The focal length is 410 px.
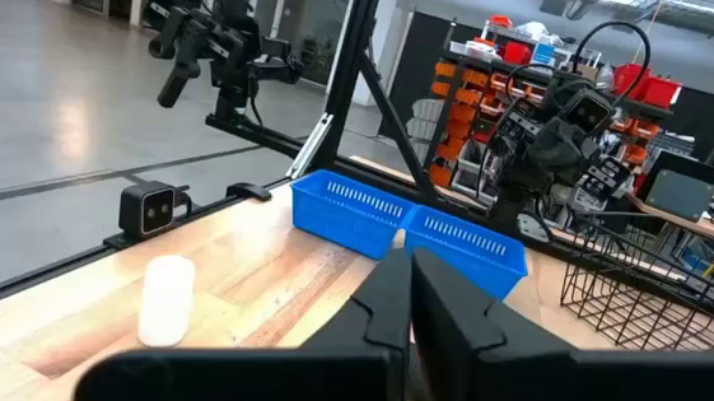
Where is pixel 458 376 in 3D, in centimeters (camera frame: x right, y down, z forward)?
(1.7, 2.8, 6.7)

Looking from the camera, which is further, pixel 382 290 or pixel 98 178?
pixel 98 178

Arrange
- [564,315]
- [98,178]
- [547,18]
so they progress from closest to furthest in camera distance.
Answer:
[564,315], [98,178], [547,18]

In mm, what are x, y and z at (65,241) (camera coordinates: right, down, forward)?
(-1237, 173, 1768)

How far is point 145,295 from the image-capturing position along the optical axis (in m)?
0.29

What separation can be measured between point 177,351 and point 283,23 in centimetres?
469.0

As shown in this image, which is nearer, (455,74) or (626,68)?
(626,68)

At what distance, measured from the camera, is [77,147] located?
2623 millimetres

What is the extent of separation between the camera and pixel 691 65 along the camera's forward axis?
3.69 m

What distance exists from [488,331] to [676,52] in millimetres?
4890

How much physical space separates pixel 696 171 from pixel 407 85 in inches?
77.71

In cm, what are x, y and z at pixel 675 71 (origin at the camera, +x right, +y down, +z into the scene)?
(298.9, -120.7, 374.2)

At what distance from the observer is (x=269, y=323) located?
14.21 inches

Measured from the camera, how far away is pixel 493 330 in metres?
0.06

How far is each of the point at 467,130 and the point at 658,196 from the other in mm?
1080

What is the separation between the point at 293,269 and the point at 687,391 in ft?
1.41

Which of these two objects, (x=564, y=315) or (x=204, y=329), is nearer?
(x=204, y=329)

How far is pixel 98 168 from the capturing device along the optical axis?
2426mm

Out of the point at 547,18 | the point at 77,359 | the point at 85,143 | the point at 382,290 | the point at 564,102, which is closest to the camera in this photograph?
the point at 382,290

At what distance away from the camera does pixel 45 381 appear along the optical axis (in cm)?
26.0

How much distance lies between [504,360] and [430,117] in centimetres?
280.6

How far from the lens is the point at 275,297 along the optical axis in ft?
1.30

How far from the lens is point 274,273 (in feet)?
1.43
